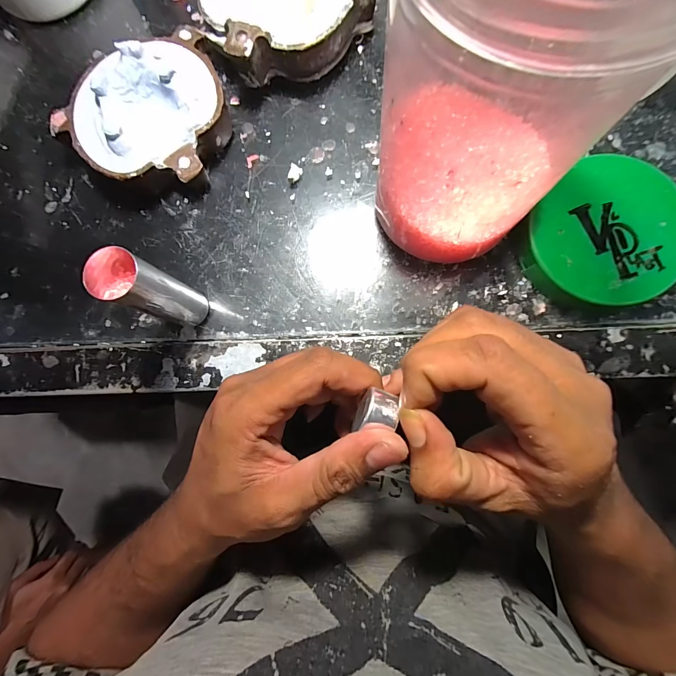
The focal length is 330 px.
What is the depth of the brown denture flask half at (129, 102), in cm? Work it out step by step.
Edges: (49, 121), (232, 122)
Real span ≈ 12.2 cm
Span in the image = √((232 - 49)² + (122 - 121)²) = 183 px
Depth = focal length · real span / span in the image = 330 · 12.2 / 183 = 22.0 cm
